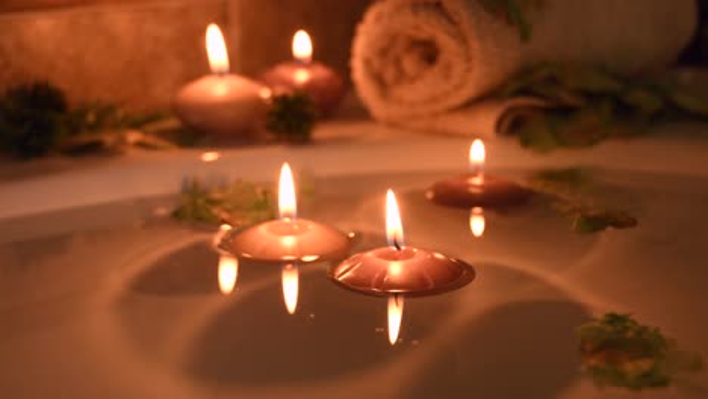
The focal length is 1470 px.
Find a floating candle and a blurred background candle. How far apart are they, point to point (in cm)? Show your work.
Floating candle: at (400, 269), depth ~ 49.6 cm
Blurred background candle: at (223, 97), depth ~ 66.5 cm
Offset in the image plane ~ 10.2 cm
Depth offset = 66.5 - 49.6 = 16.9 cm
Distance = sqrt(offset in the image plane**2 + depth offset**2) = sqrt(10.2**2 + 16.9**2) = 19.7 cm
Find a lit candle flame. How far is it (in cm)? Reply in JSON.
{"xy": [394, 221], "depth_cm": 50.5}
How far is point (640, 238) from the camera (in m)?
0.550
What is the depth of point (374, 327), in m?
0.472
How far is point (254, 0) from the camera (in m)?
0.755
